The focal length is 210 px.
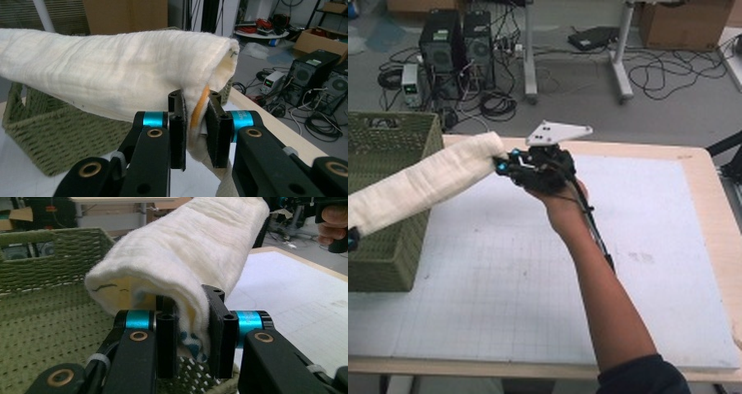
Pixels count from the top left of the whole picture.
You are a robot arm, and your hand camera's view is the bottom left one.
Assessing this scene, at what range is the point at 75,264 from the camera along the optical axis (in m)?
0.41

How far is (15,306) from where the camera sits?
0.36 metres

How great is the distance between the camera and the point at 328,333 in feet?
1.29

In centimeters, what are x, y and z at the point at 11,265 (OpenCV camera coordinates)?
(-28.7, -5.3, 35.9)

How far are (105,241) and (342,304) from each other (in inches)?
20.90

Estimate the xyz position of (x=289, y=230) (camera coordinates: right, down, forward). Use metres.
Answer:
(1.741, -0.983, 3.204)

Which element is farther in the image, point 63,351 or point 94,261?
point 94,261

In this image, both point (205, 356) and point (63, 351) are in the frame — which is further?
point (63, 351)

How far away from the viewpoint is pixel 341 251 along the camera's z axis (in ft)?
1.01

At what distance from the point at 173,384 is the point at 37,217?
2.65 metres

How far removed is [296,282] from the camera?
1.829 feet

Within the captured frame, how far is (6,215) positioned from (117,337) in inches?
106.95

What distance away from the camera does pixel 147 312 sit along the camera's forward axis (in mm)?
86

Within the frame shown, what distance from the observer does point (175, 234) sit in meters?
0.17

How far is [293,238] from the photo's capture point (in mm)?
3248

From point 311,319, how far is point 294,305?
49mm

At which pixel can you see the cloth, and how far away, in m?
(190, 253), 0.158 m

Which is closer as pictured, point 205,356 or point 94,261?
point 205,356
